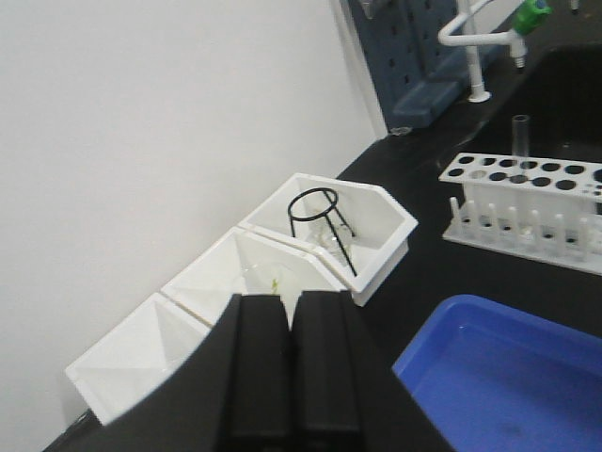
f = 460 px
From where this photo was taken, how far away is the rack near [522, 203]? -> 61.8 cm
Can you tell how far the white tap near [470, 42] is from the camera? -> 83.4 cm
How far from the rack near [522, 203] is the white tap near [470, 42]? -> 36.0 cm
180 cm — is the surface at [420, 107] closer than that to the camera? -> yes
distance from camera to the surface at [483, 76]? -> 108.7 cm
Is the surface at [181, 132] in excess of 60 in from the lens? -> no
